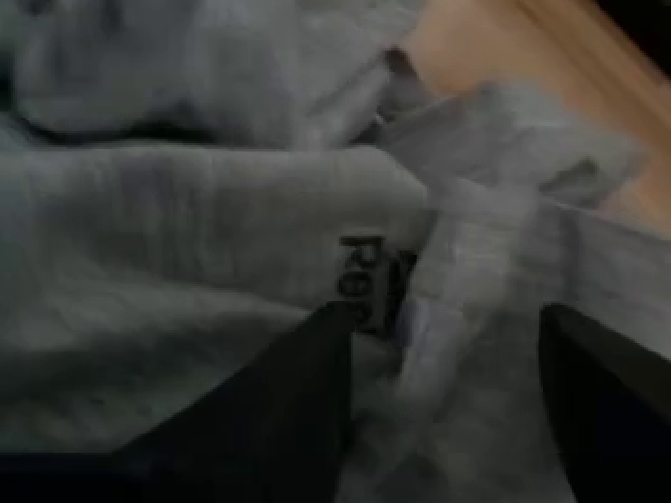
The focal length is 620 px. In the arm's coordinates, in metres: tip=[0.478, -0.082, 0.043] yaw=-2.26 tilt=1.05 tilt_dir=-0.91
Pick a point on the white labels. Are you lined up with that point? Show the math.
White labels: at (487, 237)
Going straight down, the gripper lands at: (428, 346)
Gap right in the image ≈ 0.010 m
Gap up in the image ≈ 0.022 m
Image right, in the arm's axes = (cos(yaw), sin(yaw)) = (cos(-2.26), sin(-2.26)) = (-0.636, -0.772)
Image up, in the arm's axes = (-sin(yaw), cos(yaw)) = (0.772, -0.636)
Move = gap right × image right + gap up × image up = 0.010 × (-0.636, -0.772) + 0.022 × (0.772, -0.636) = (0.011, -0.022) m
Target = tip + move = (0.478, -0.082) + (0.011, -0.022) = (0.489, -0.104) m
Length of the move = √(0.011² + (-0.022)²) = 0.025 m
Lined up (within 0.02 m)? 0.025 ≥ 0.02, so no
